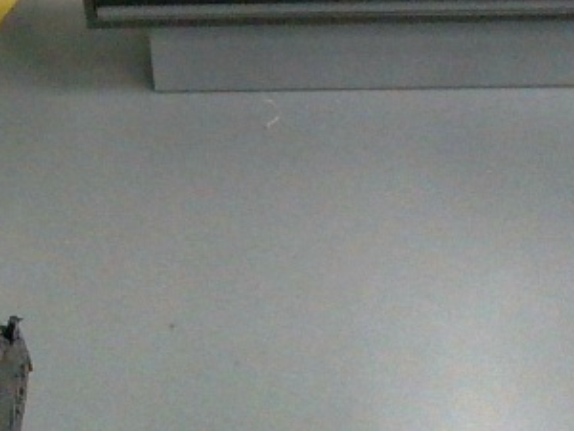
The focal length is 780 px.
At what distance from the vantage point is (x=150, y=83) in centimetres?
142.2

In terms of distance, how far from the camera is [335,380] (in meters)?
0.844

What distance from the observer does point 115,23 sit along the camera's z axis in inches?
49.28

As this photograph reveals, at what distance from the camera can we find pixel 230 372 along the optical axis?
85.4cm

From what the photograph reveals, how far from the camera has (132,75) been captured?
1.456 metres

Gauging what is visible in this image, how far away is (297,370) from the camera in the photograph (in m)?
0.857

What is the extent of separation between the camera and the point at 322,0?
1.233m

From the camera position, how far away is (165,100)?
4.487ft

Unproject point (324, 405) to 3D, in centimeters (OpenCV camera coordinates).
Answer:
(3.8, 19.5, 81.8)

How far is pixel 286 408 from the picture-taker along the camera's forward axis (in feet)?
2.667
